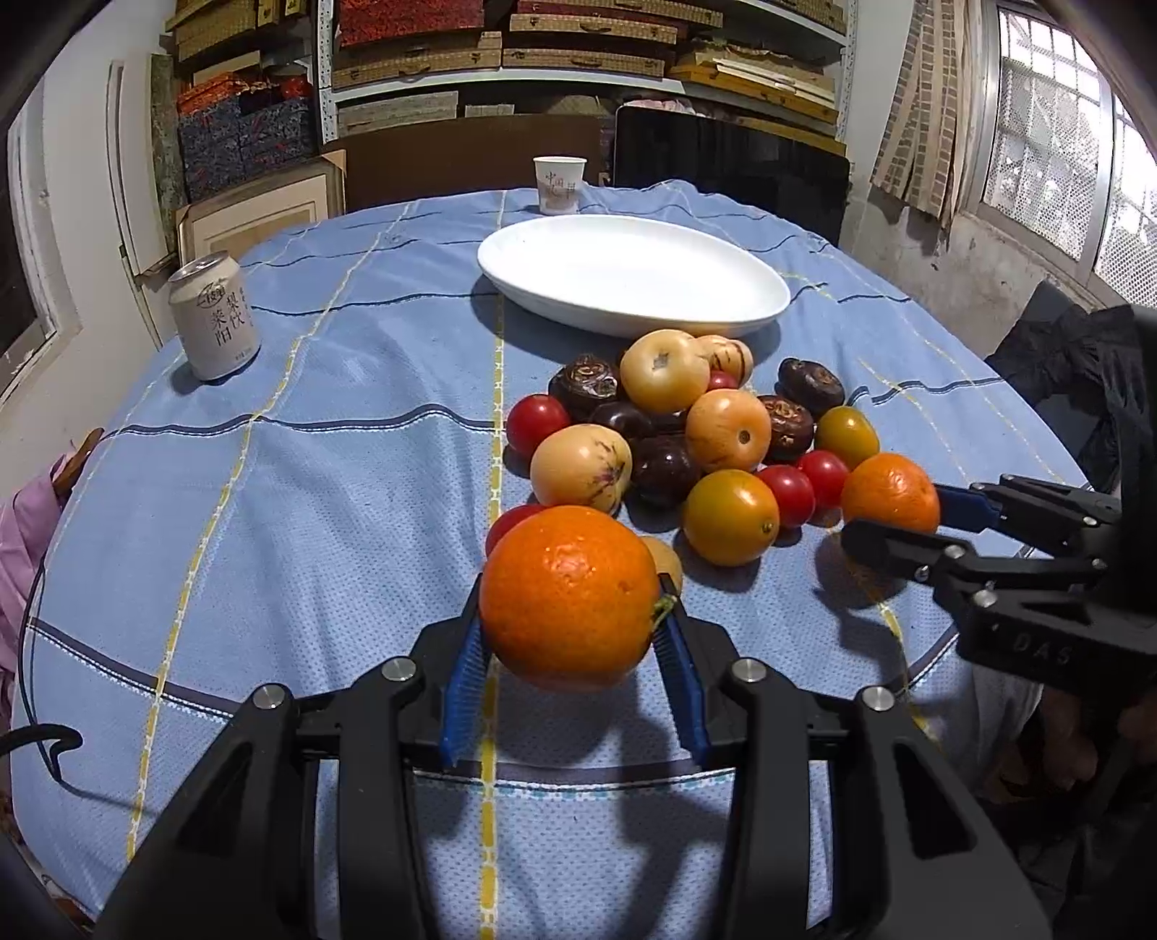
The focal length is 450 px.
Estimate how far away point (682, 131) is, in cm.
109.0
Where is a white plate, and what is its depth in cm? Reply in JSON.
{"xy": [616, 275], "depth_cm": 36.2}
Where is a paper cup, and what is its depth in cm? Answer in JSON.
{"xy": [560, 174], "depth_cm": 49.6}
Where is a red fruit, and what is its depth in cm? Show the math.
Pixel: (536, 416)
Endpoints: (508, 443), (558, 401)
Apparent span = sqrt((558 - 508)^2 + (443 - 401)^2) = 65 px
True span: about 2.9 cm
Distance from the camera = focal length * true span / apparent span = 450 * 2.9 / 65 = 20.1 cm
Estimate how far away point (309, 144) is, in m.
0.961
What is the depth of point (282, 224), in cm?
100.9
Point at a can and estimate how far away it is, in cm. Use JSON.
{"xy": [215, 275], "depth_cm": 21.3}
